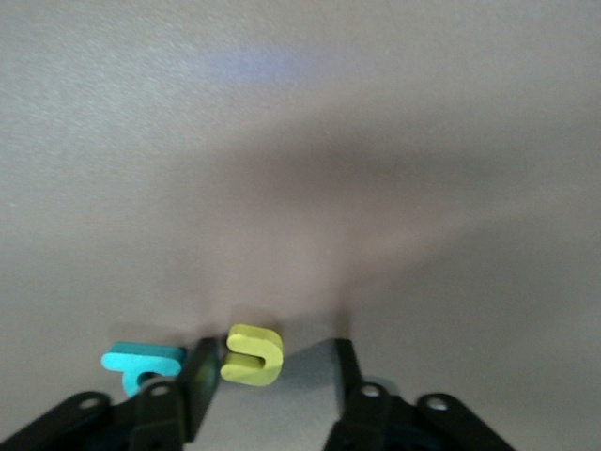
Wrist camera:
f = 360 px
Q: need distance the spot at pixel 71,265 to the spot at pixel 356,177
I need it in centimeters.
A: 12 centimeters
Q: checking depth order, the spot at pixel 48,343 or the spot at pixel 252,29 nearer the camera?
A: The spot at pixel 252,29
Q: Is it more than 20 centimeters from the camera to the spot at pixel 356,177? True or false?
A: False
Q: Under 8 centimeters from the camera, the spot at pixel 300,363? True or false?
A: False
